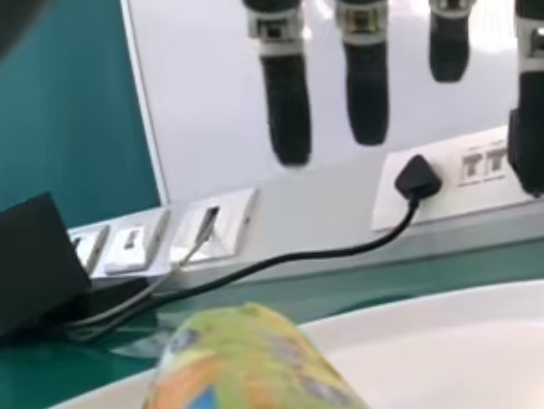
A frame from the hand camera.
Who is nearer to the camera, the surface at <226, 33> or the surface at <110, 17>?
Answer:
the surface at <226, 33>
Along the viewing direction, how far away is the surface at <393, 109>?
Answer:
670mm
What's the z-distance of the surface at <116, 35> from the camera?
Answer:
936mm
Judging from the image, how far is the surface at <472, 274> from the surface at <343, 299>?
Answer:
95mm
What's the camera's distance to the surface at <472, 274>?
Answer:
462mm
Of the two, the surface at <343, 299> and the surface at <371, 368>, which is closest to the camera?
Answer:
the surface at <371, 368>
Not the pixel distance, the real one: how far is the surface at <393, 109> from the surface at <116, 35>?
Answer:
458mm
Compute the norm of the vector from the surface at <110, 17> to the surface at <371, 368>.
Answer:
780mm
